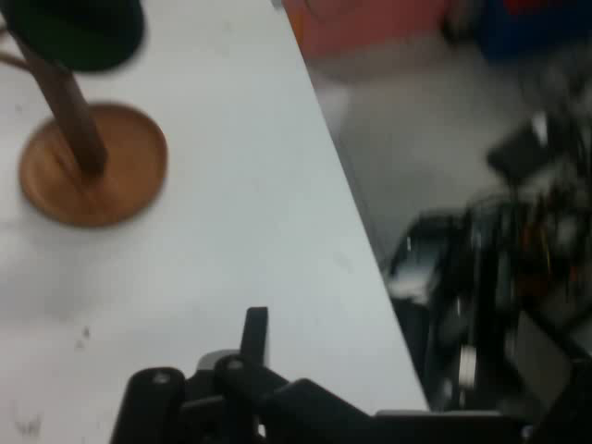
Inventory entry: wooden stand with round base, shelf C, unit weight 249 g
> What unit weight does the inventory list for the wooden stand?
249 g
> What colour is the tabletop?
White
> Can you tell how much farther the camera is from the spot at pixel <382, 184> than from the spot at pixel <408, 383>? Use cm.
Around 82.3 cm.
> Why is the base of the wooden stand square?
The base of the wooden stand is actually round, not square.
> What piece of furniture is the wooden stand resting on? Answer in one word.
Table
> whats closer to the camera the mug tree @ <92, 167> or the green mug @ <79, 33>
The green mug.
